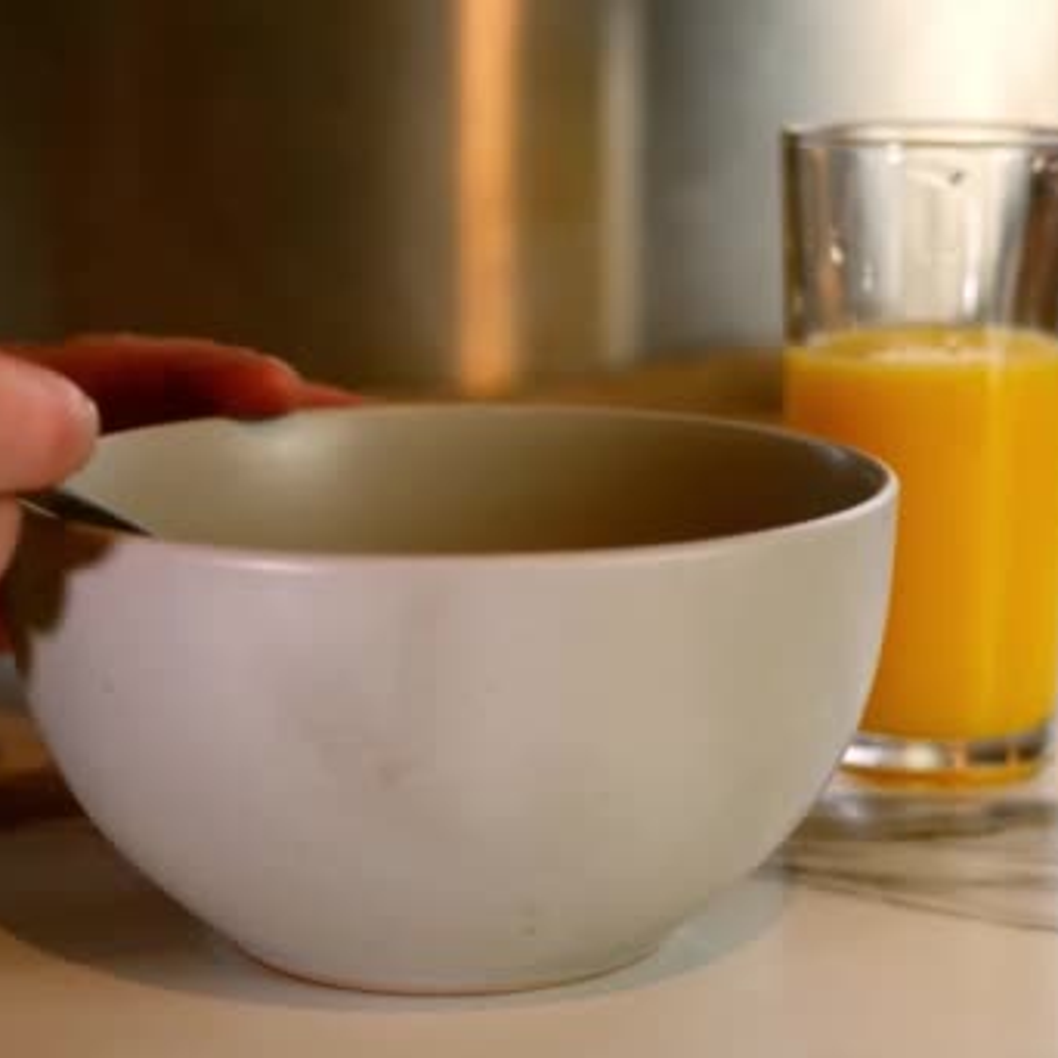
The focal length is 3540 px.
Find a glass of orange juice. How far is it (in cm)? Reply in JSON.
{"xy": [951, 409], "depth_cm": 73.1}
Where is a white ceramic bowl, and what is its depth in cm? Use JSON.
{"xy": [453, 672], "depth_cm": 57.6}
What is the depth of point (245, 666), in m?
0.579
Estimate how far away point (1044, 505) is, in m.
0.744
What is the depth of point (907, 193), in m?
0.747
